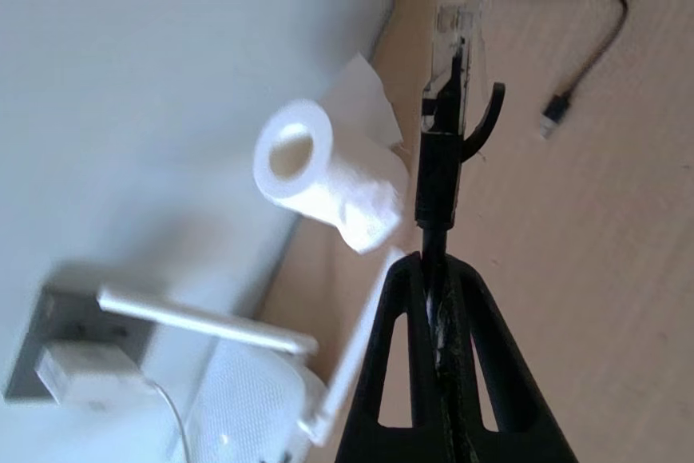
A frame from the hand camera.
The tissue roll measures 7.1 centimetres across.
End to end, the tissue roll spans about 12.4 centimetres.
